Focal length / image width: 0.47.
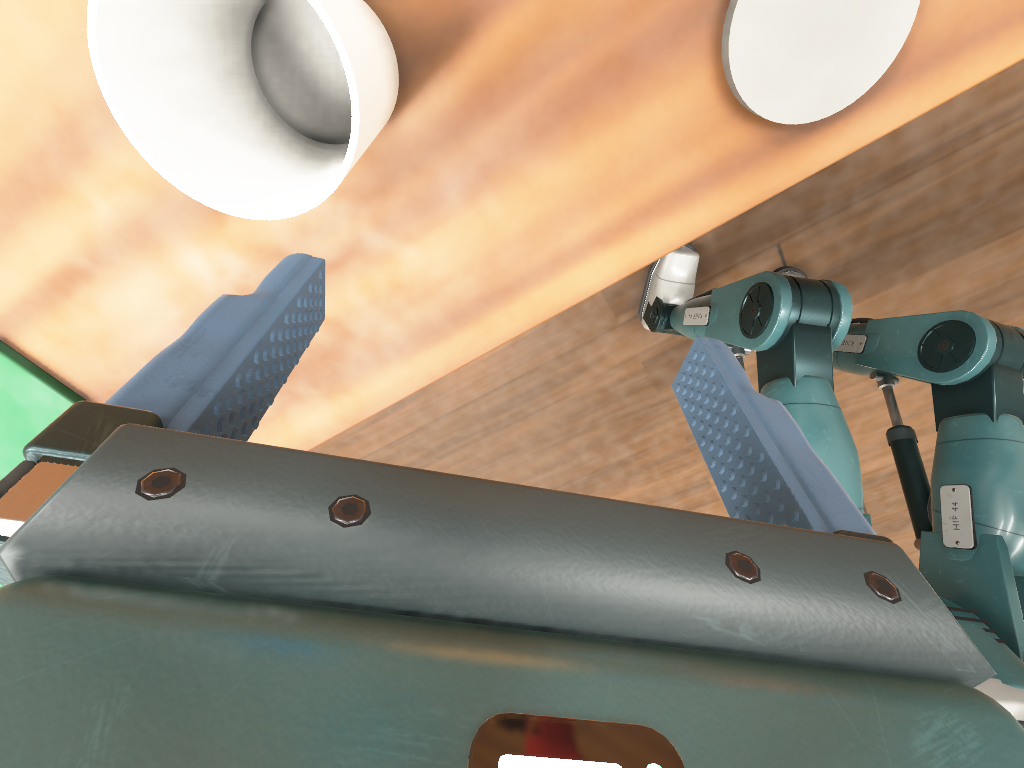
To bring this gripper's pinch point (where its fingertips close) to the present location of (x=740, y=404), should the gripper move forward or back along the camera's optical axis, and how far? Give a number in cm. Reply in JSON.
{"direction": "back", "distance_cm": 2.7}

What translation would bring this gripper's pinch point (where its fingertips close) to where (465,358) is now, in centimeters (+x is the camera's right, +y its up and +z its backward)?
(-2.7, -0.3, -13.7)

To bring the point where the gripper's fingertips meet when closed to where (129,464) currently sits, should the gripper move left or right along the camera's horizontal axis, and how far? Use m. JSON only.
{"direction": "left", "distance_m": 0.044}

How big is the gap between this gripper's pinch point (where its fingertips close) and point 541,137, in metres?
0.116

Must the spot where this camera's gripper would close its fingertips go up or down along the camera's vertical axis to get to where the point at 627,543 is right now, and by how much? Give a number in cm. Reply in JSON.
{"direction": "down", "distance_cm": 3.8}

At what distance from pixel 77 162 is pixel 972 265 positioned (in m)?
1.494

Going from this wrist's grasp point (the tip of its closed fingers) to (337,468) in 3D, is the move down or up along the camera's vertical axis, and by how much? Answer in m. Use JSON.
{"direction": "down", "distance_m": 0.028}

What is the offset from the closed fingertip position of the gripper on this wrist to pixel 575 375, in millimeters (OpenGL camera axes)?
(160, 4, -1106)

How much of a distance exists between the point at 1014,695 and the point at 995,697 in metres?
0.022

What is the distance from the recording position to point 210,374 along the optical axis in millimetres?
91

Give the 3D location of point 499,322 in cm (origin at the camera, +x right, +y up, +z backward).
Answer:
(-0.7, 3.4, -27.5)

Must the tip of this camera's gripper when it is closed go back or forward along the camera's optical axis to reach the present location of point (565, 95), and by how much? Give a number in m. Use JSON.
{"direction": "forward", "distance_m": 0.060}

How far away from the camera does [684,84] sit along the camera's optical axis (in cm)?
21.0

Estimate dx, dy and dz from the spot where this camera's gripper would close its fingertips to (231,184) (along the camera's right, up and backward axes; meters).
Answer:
(-0.091, 0.047, -0.009)

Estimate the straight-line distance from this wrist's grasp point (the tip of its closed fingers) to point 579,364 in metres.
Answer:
1.100

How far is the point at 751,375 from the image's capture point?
126.1cm

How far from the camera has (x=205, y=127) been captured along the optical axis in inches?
6.55

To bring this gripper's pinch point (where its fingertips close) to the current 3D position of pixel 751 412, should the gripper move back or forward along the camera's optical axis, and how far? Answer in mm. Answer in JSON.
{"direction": "back", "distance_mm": 29}

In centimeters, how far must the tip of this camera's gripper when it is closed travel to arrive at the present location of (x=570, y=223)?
11.4

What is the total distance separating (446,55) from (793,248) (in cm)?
108.1
